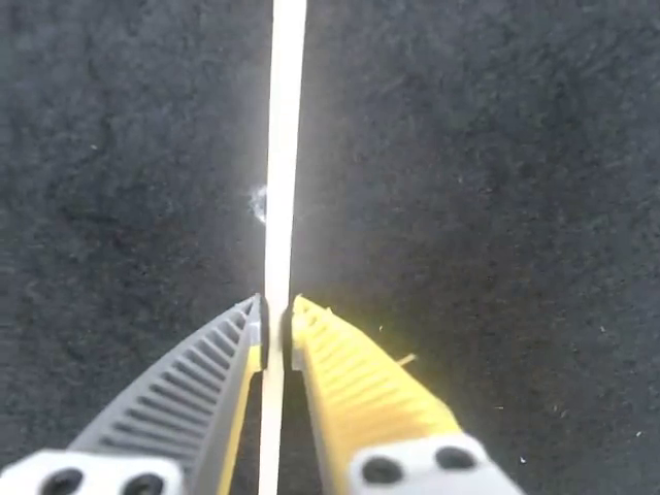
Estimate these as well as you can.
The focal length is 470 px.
**Question:** Guess how far point (653, 216) is from the lens.
**Answer:** 11.0 cm.

**Question:** Point (144, 146) and point (397, 215): distance?
**Answer:** 5.7 cm.

**Question:** From where this photo was taken, how far away is point (421, 298)?
**Answer:** 11.8 cm.

**Question:** I want to know how far point (421, 298) is from point (442, 351).
**Answer:** 1.8 cm.

**Question:** Would you say point (442, 351) is behind point (144, 146), depth-wise, from the camera's view?
**Answer:** Yes.

